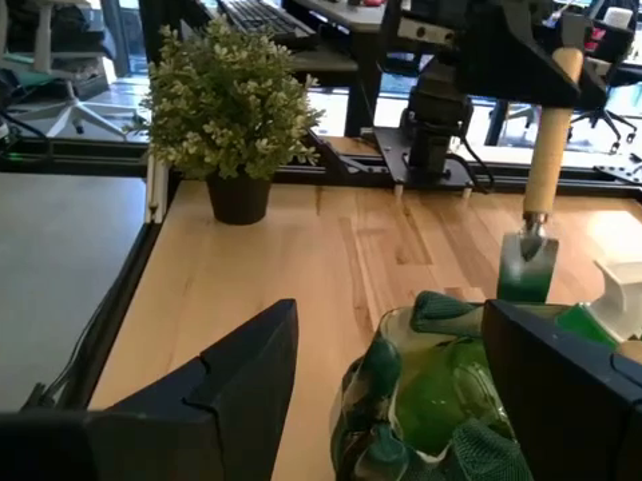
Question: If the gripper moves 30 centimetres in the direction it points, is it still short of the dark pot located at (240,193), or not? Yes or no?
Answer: yes

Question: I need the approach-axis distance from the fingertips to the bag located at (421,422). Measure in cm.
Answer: Roughly 5.5 centimetres ahead of the tips.

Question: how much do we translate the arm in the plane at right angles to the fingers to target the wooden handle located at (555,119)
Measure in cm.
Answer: I'd say 9.6 centimetres right and 3.5 centimetres up.

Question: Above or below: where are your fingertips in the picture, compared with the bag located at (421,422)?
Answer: In the picture, the fingertips are above the bag located at (421,422).

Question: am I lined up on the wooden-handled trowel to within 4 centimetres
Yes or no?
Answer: no

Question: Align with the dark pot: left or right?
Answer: Left, as far as I can tell.

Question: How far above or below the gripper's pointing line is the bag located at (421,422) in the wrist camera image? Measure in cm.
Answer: About 8.6 centimetres down.

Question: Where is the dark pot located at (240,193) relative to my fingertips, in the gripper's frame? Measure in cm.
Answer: Move the gripper 14.6 centimetres left, 6.6 centimetres down and 38.8 centimetres forward.

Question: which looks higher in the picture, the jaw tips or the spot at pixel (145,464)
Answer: In the picture, the jaw tips appear higher than the spot at pixel (145,464).

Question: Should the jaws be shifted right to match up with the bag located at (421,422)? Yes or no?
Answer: yes

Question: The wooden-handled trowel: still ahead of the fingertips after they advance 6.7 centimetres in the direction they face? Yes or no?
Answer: yes

